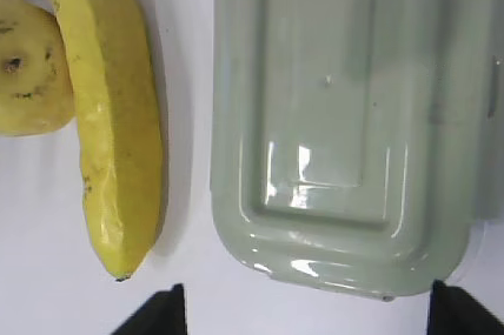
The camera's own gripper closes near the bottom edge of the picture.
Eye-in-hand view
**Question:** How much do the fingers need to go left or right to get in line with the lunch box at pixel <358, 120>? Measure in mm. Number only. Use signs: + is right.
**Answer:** 20

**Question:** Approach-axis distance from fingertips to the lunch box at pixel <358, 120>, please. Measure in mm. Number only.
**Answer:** 83

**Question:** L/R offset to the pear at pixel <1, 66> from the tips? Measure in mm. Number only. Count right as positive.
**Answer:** -139

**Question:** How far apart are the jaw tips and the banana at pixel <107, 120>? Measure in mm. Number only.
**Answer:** 190

